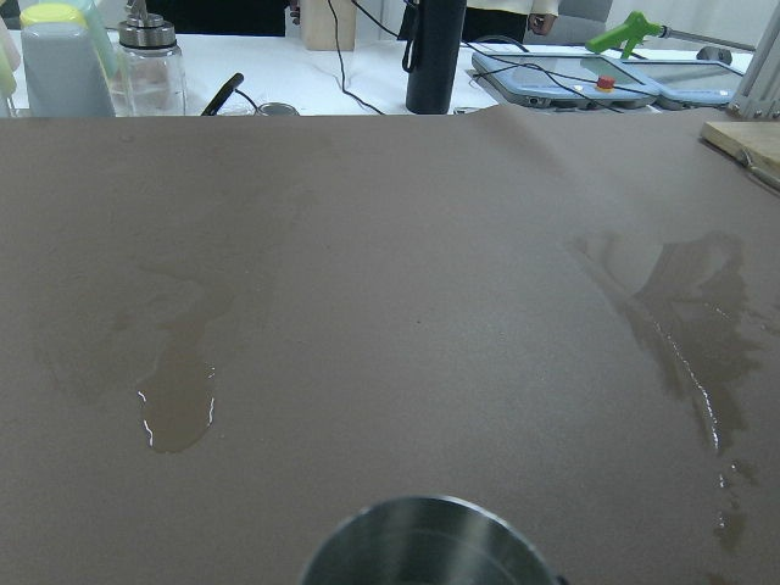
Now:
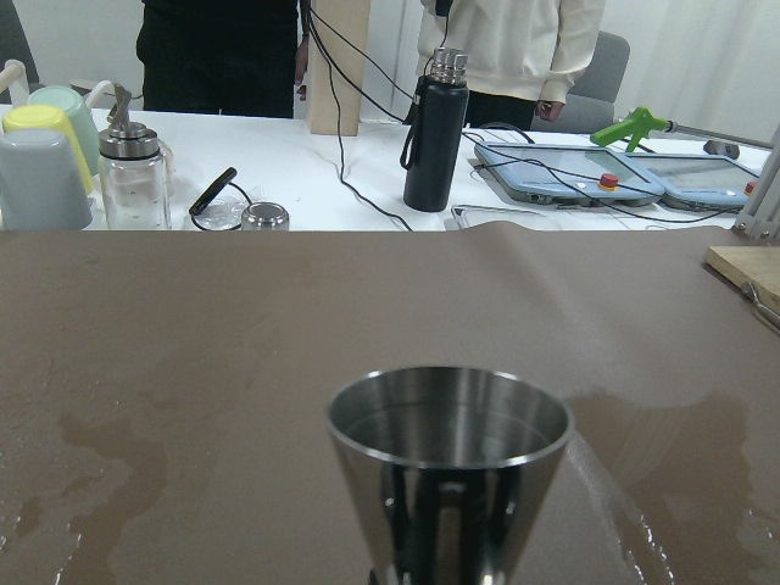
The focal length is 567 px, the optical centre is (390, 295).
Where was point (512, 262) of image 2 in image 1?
[521, 137]
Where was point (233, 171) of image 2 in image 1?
[240, 76]
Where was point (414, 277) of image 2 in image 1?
[430, 150]
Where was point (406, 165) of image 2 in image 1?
[408, 68]
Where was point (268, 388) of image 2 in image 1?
[310, 231]
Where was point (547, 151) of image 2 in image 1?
[543, 59]
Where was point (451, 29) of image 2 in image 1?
out of view
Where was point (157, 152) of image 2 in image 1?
[174, 43]
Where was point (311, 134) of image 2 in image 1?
[308, 50]
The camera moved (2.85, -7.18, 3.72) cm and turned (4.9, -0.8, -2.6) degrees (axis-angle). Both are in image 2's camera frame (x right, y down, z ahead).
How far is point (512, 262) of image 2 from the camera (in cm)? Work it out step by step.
Same point in image 1: (521, 137)
Lens distortion: small
With the camera's turn undone = (521, 137) rotated by (-4.9, 0.8, 2.6) degrees = (533, 194)
Shift in y = 194 - 262 = -68 px
Pixels from centre = 194 - 295 = -101 px
Depth = (focal length × move down - pixels from centre × move ahead) / shift = (567 × (-7.18) - (-101) × 3.72) / (-68) = (-4071.06 - (-375.72)) / (-68) = -3695.34 / (-68) = 54.3 cm
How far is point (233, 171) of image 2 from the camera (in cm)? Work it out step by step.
Same point in image 1: (240, 76)
Lens distortion: small
With the camera's turn undone = (240, 76) rotated by (-4.9, 0.8, 2.6) degrees = (261, 125)
Shift in y = 125 - 171 = -46 px
Pixels from centre = 125 - 295 = -170 px
Depth = (focal length × move down - pixels from centre × move ahead) / shift = (567 × (-7.18) - (-170) × 3.72) / (-46) = (-4071.06 - (-632.4)) / (-46) = -3438.66 / (-46) = 74.8 cm
